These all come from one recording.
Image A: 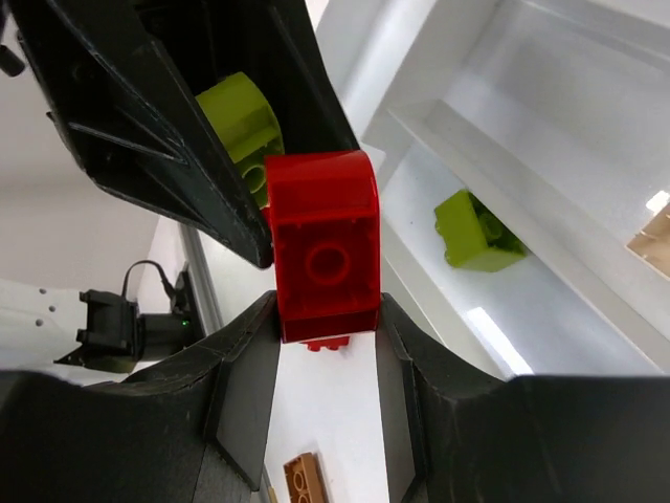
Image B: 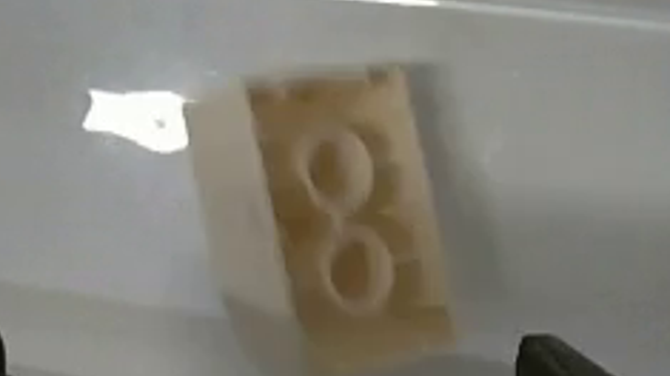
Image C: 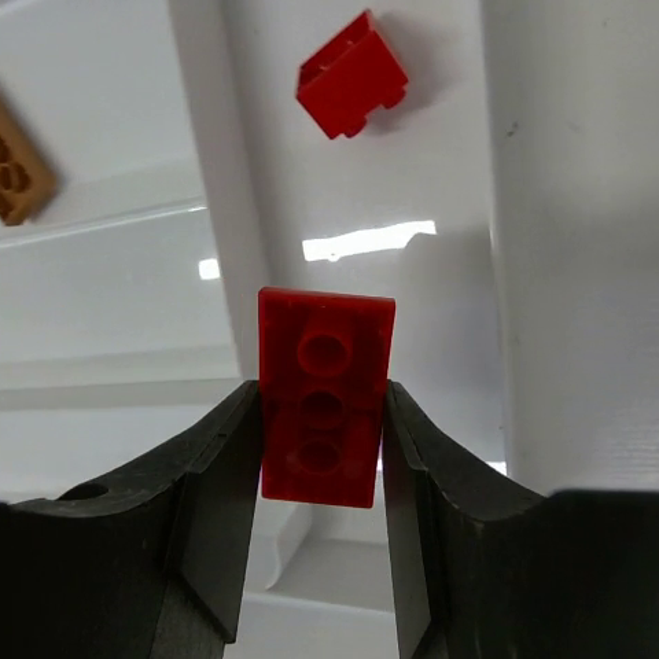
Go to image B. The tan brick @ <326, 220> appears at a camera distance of 178 millimetres.
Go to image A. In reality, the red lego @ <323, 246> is 31 millimetres wide.
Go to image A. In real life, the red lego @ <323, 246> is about 57 millimetres long.
